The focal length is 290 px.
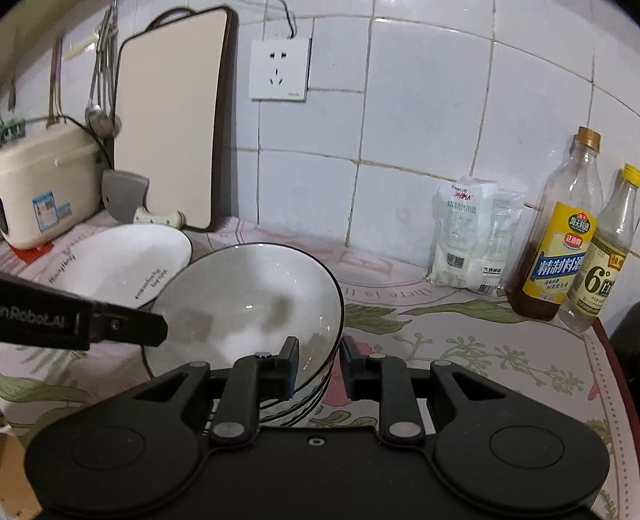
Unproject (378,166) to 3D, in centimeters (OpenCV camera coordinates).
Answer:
(8.4, -15.0, 37.9)

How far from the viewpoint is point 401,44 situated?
0.277 m

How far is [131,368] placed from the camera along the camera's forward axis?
23.5 centimetres

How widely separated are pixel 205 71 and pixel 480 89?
1.251 ft

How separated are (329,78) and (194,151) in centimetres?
22.8

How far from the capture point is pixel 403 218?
40.6 centimetres

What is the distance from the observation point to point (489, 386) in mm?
74

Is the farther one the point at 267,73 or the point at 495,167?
the point at 267,73

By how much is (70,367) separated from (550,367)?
532 mm

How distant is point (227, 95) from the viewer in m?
0.383

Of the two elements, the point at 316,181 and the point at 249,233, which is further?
the point at 249,233

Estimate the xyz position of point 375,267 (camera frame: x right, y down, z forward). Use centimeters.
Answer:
(8.1, -1.4, 40.8)

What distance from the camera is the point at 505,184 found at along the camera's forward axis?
1.066 ft

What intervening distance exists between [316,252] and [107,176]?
18.31 inches

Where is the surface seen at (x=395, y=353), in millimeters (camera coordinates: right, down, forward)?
(78, 75, 282)

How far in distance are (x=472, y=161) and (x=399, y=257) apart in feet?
0.594

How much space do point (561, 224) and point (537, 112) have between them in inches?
5.77

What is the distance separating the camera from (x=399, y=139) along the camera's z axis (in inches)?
13.76

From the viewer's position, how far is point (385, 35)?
0.276 metres

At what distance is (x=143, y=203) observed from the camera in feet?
1.544

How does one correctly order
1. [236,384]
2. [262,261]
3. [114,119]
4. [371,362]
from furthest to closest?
[114,119] > [262,261] > [371,362] > [236,384]

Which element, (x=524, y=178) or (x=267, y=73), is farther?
(x=267, y=73)

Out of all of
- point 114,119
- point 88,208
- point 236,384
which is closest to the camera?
point 236,384
